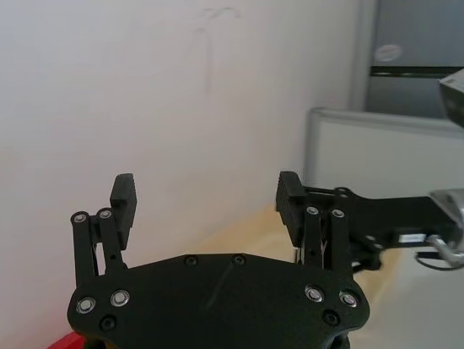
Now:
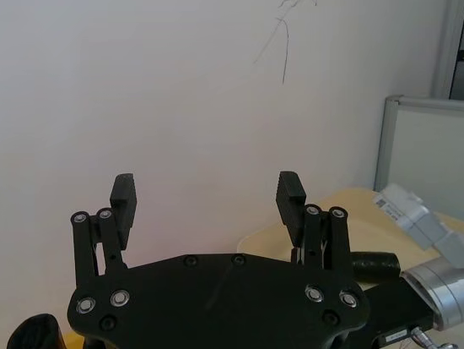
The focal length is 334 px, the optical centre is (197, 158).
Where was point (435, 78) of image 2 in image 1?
[352, 90]
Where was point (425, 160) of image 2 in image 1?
[346, 168]
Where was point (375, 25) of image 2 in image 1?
[297, 39]
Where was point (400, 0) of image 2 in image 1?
[318, 17]
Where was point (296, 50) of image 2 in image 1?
[220, 61]
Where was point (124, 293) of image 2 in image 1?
on the gripper
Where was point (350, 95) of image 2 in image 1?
[276, 106]
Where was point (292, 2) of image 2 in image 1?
[214, 12]
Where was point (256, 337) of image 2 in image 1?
on the gripper
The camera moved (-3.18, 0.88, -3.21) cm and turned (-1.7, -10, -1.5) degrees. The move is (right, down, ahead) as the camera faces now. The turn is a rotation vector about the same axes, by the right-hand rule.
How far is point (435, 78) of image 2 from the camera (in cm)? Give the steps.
Match in image 1: (352, 90)
Lens distortion: small
Without the rotation = (352, 90) rotated by (1.7, 10, 1.5) degrees = (434, 77)
Parallax in x = 434 − 435 = -1 px, too small to triangulate
Depth ≈ 95.8 cm
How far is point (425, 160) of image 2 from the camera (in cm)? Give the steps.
Match in image 1: (346, 168)
Lens distortion: small
Without the rotation = (346, 168) rotated by (1.7, 10, 1.5) degrees = (422, 164)
Parallax in y = 164 − 160 = 4 px, too small to triangulate
Depth ≈ 78.1 cm
